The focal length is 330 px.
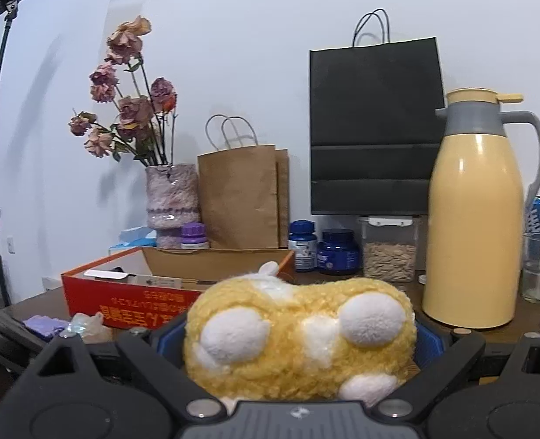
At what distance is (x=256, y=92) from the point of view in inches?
28.48

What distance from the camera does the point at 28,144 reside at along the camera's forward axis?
1150 mm

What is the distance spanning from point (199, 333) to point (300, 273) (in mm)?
570

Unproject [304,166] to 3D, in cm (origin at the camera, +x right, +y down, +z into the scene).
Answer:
(7.4, -11.5, 70.3)

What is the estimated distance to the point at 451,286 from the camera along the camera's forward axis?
0.354 m

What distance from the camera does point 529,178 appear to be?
1.707 ft

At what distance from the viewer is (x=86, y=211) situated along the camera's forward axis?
1.008 m

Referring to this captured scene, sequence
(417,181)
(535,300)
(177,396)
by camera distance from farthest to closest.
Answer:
(417,181), (535,300), (177,396)

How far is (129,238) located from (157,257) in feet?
0.596

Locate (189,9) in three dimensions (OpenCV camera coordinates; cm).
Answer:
(-24.2, -59.5, 76.6)

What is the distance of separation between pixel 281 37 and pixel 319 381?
30.00 inches

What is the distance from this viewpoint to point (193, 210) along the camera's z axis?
744 mm

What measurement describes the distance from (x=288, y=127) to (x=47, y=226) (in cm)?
108.1

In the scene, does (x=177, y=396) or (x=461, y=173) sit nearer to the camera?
(x=177, y=396)

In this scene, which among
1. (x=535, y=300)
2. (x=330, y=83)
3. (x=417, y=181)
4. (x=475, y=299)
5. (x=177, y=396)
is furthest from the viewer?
(x=330, y=83)

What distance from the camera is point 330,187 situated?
1.882 ft

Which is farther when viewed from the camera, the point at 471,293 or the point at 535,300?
the point at 535,300

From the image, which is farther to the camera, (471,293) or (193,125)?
(193,125)

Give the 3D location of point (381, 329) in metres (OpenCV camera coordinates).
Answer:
(0.033, 0.033, 0.090)

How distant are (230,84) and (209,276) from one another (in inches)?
18.04

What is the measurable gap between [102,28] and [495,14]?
119.8cm

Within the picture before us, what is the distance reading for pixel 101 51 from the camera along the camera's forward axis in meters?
0.916

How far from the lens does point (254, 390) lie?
8.7 cm
